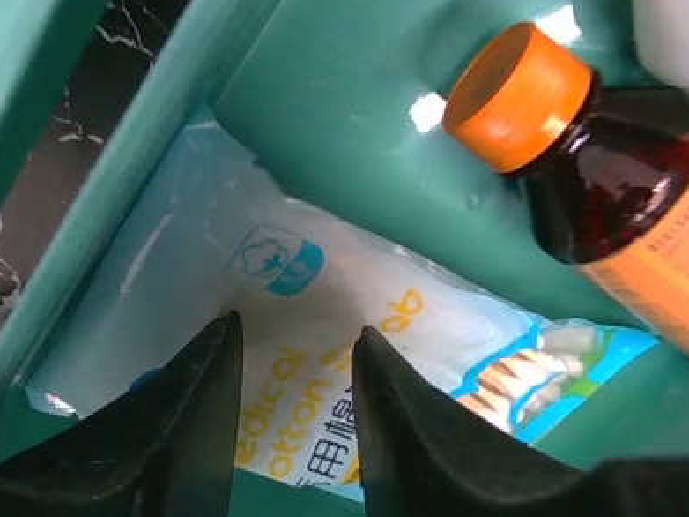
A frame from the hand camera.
**With the spot at pixel <178, 445> as zero, what's the depth of the spot at pixel <376, 288>? Roughly is fine. Write numbers in words.**
eighty-four millimetres

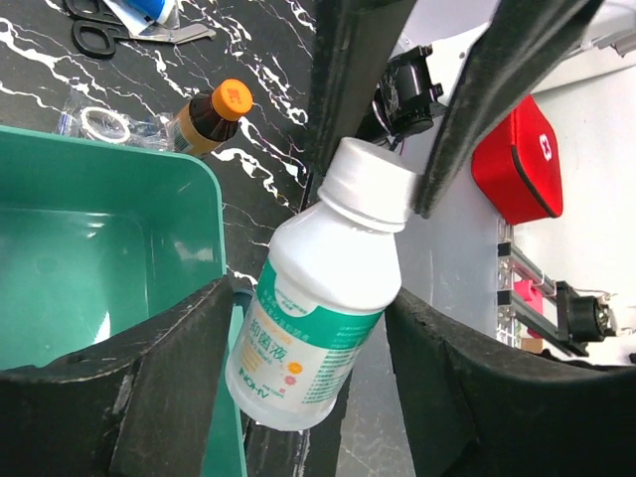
**With the spot at pixel <31, 342> as zero, what's the depth of the spot at pixel <526, 231>? Roughly is fine. Write numbers in words.**
two thousand two hundred twenty-three millimetres

